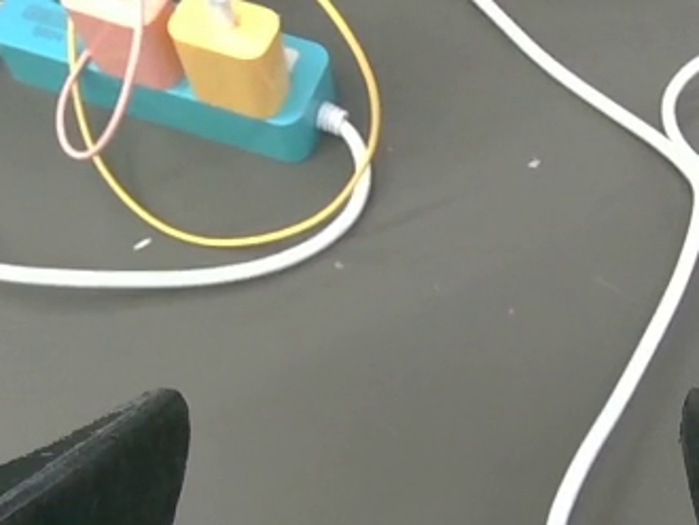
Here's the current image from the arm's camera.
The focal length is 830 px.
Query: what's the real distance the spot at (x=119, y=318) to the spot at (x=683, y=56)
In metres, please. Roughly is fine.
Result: 0.31 metres
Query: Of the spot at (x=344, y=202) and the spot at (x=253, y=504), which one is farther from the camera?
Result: the spot at (x=344, y=202)
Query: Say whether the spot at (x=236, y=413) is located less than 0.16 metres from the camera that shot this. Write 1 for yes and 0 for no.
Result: 0
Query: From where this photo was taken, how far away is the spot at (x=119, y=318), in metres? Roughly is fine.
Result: 0.38 metres
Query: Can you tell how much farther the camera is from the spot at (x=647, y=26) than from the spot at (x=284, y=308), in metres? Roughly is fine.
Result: 0.06 metres
